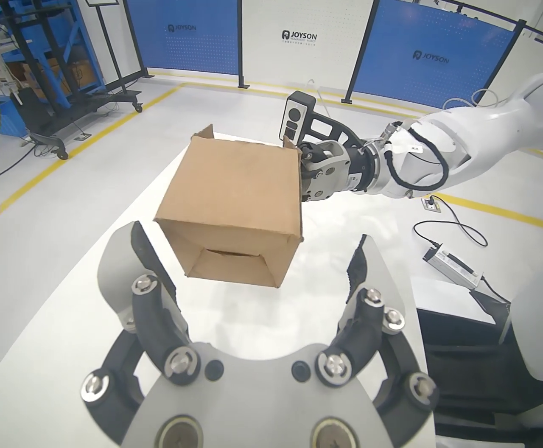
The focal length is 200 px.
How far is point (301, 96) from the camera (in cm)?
27.0
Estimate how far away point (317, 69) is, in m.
2.430
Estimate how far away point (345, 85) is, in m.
2.490
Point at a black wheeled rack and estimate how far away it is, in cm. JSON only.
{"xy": [62, 64], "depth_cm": 167.9}
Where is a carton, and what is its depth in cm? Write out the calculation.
Pixel: (233, 200)
Edge pixels: (161, 202), (301, 219)
Size in the image = sqrt((301 - 161)**2 + (219 - 202)**2) = 141 px
Actual size ~ 7.9 cm
Depth = focal length * actual size / size in the image = 200 * 7.9 / 141 = 11.2 cm
